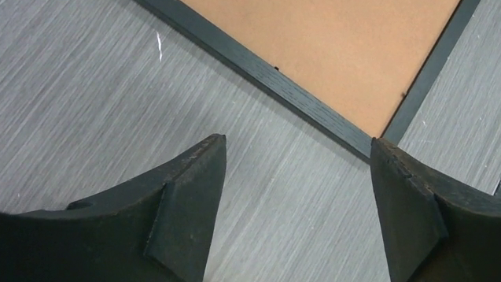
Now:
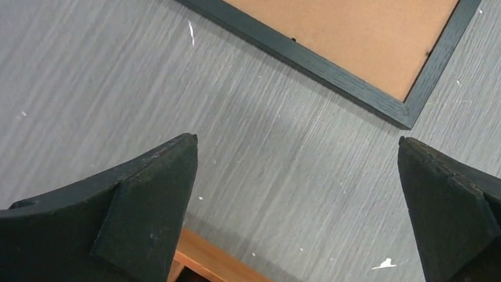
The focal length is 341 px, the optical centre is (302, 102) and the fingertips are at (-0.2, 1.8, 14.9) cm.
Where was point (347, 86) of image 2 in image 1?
[326, 121]
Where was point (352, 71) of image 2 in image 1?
[332, 106]
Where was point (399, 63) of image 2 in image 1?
[376, 102]
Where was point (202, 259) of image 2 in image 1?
out of view
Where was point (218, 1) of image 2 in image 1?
[196, 16]
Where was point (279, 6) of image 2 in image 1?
[263, 31]
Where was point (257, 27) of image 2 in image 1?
[238, 50]
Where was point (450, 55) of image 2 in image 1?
[423, 98]
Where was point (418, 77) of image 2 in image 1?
[393, 117]
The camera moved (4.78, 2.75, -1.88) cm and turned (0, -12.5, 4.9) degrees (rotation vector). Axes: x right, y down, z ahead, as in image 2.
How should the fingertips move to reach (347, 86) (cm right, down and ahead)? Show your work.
Same point in image 1: (326, 121)
Lens distortion: small
Corrected for the turn = (326, 121) rotated by (0, 12.5, -4.9) degrees = (405, 116)
Disparity in x = 405 − 347 = 58 px
Pixels from centre = 405 − 302 = 103 px
Depth = (focal length × move right − pixels from centre × move ahead) / disparity = (341 × 4.78 − 103 × (-1.88)) / 58 = (1629.98 − (-193.64)) / 58 = 1823.62 / 58 = 31.4 cm
Right of the camera = (x − centre x) × depth / focal length = (347 − 302) × 31.4 / 341 = 4.1 cm
Down from the camera = (y − centre y) × depth / focal length = (86 − 102) × 31.4 / 341 = -1.5 cm
From the fingertips = (right, down, depth) − fingertips = (4.1, -1.5, 31.4) − (-0.2, 1.8, 14.9) = (4.3, -3.3, 16.5) cm
Would closing now pinch that exact spot? no
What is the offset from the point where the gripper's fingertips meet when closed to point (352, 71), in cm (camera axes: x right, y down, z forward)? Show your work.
Same point in image 1: (332, 106)
Lens distortion: small
Corrected for the turn = (332, 106) rotated by (0, 12.5, -4.9) degrees = (410, 100)
Disparity in x = 410 − 352 = 58 px
Pixels from centre = 410 − 302 = 108 px
Depth = (focal length × move right − pixels from centre × move ahead) / disparity = (341 × 4.78 − 108 × (-1.88)) / 58 = (1629.98 − (-203.04)) / 58 = 1833.02 / 58 = 31.6 cm
Right of the camera = (x − centre x) × depth / focal length = (352 − 302) × 31.6 / 341 = 4.6 cm
Down from the camera = (y − centre y) × depth / focal length = (71 − 102) × 31.6 / 341 = -2.9 cm
From the fingertips = (right, down, depth) − fingertips = (4.6, -2.9, 31.6) − (-0.2, 1.8, 14.9) = (4.8, -4.7, 16.7) cm
Would closing now pinch that exact spot? no
